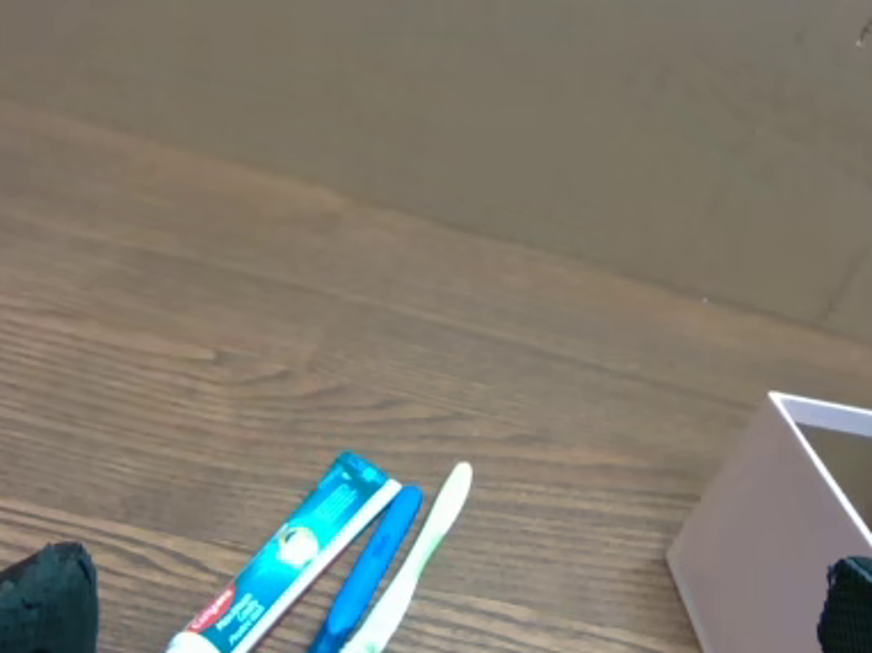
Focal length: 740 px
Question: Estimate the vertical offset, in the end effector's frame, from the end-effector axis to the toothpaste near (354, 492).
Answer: Move the gripper 5.2 in down.

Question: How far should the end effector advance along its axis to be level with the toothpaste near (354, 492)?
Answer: That'd be 7.1 in.

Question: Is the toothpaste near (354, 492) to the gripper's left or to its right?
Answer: Left, judging by the image.

